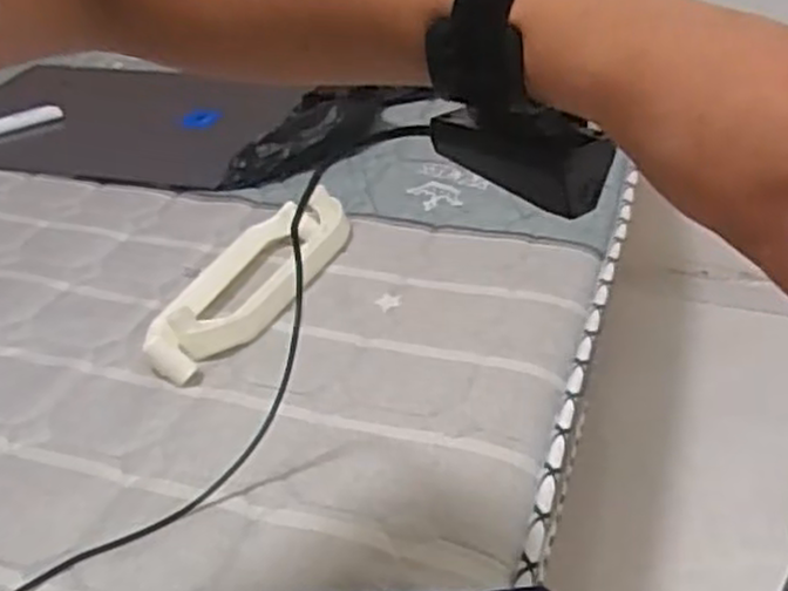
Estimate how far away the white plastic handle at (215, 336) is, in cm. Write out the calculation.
Opposite edges: (157, 373), (338, 199)
True size: about 26.7 cm
Apparent size = sqrt((338 - 157)^2 + (373 - 199)^2) = 251 px
Focal length: about 840 px
Depth = focal length * true size / apparent size = 840 * 26.7 / 251 = 89.4 cm
